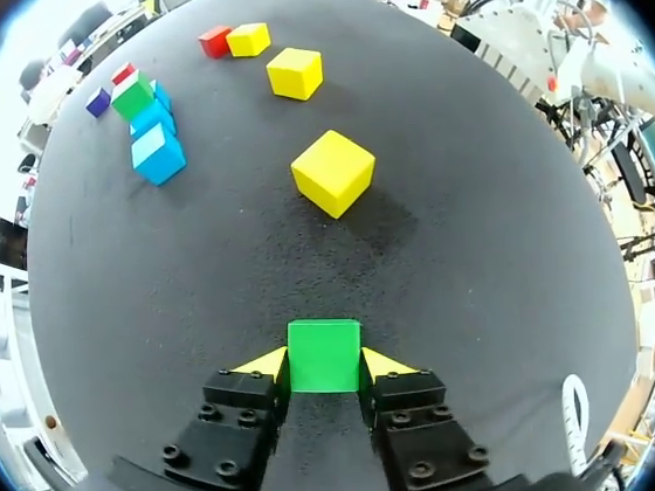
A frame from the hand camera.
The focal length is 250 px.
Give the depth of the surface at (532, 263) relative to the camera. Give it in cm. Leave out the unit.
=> 12.4
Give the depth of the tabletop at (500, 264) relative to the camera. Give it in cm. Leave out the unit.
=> 12.6
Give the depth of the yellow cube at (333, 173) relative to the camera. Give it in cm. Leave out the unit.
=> 11.5
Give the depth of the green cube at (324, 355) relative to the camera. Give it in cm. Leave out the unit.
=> 9.1
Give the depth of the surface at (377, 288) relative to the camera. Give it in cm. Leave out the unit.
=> 12.8
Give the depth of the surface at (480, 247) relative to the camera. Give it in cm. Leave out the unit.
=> 13.0
